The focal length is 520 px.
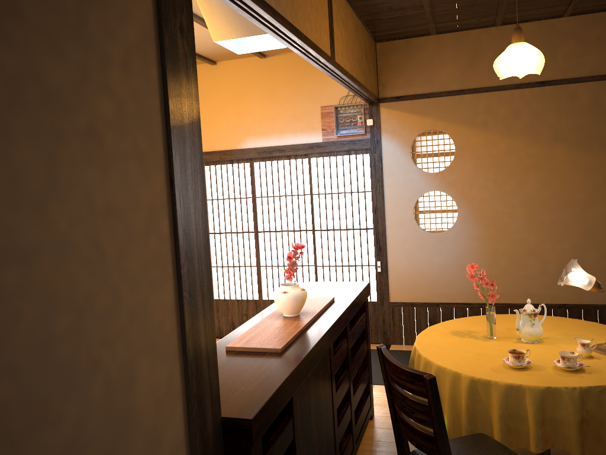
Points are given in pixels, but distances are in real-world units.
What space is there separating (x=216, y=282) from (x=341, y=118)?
158 inches

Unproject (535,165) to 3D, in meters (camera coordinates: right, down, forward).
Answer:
(2.15, -0.43, 4.84)

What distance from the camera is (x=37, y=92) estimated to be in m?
1.03

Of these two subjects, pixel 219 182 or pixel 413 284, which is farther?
pixel 219 182

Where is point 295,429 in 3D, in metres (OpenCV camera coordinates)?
(-0.03, 0.87, 2.11)

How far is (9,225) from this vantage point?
96 cm

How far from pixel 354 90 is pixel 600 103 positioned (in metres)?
2.21

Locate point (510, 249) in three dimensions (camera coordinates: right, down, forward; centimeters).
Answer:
(196, 35, 496)

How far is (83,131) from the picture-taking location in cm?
115

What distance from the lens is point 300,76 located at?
544 cm

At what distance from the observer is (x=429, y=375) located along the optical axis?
198 cm

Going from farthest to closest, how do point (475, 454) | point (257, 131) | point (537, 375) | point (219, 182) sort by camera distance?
point (219, 182), point (257, 131), point (537, 375), point (475, 454)

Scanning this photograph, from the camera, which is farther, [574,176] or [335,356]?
[574,176]

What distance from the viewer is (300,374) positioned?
2.17 metres

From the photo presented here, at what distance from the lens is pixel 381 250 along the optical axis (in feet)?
17.4

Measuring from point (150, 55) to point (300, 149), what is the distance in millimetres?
4096

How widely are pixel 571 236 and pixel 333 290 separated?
8.55 feet

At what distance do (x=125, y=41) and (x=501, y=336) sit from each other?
279 cm

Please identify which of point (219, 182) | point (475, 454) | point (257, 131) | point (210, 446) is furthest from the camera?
point (219, 182)

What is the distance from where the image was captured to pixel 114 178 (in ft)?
4.10

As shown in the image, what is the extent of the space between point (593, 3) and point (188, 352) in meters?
4.50

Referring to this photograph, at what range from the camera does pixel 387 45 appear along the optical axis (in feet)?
16.9

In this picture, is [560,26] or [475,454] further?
[560,26]
